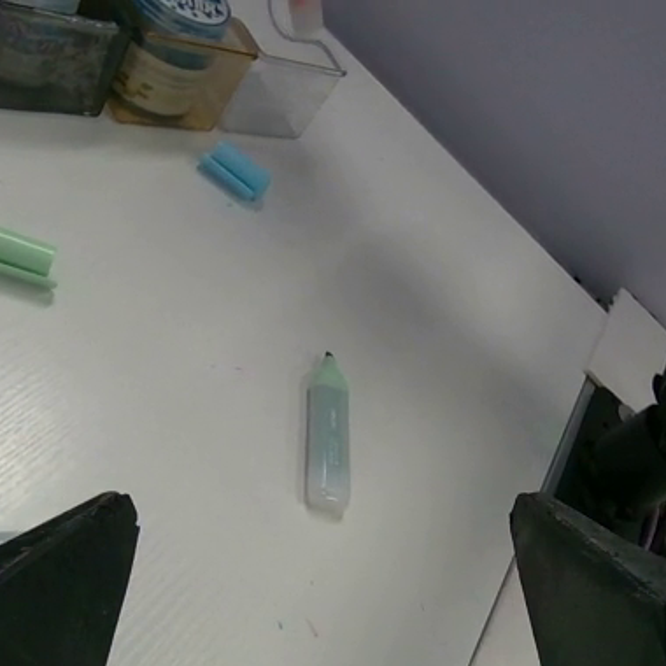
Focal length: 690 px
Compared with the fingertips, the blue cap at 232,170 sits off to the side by 6.8 centimetres to the left.
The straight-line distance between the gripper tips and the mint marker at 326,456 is 21.4 centimetres.
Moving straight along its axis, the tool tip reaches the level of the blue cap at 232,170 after 32.6 centimetres.
